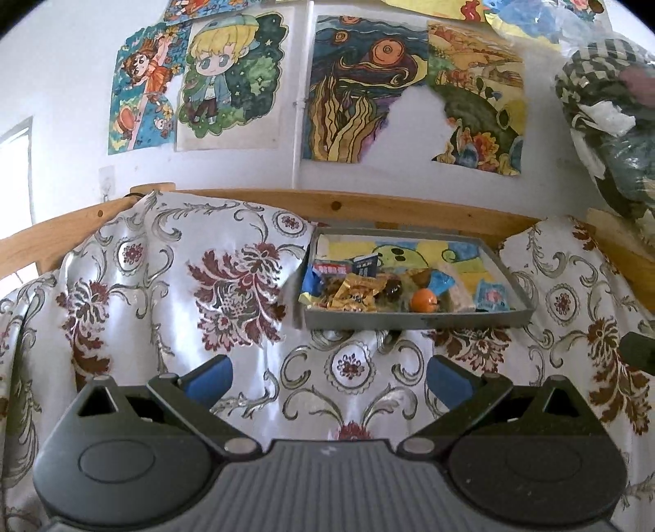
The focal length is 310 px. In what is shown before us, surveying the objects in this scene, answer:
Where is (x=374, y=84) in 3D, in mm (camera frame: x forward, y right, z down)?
(557, 98, -438)

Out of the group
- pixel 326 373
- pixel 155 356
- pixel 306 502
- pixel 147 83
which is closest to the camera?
pixel 306 502

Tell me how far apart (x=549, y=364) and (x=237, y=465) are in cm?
46.2

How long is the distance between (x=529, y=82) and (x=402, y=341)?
0.720 m

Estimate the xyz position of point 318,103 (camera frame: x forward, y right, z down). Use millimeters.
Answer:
(577, -25, -394)

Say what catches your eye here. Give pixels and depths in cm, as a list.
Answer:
- pale pine wooden rail (369, 206): 59.9 cm
- shiny floral-patterned cloth (163, 287): 33.2 cm

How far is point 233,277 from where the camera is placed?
1.374 ft

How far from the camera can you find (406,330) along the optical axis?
1.343 feet

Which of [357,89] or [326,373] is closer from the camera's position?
[326,373]

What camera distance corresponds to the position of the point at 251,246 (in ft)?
1.504

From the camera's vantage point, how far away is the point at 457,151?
1.980 feet

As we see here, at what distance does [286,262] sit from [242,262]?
2.73 inches

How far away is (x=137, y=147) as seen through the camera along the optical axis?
2.022 ft

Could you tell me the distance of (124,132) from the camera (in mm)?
600

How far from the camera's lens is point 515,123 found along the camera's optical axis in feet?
1.826

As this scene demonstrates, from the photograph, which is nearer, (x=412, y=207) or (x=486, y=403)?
(x=486, y=403)

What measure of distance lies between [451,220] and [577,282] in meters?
0.297

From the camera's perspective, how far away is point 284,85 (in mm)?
562
